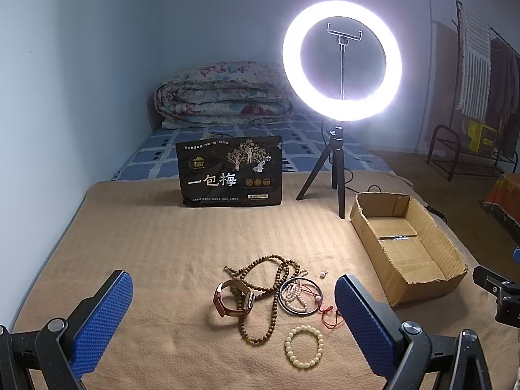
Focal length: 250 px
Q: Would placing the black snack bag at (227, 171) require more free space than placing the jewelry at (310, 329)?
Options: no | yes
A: yes
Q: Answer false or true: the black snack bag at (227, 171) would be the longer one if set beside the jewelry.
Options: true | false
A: true
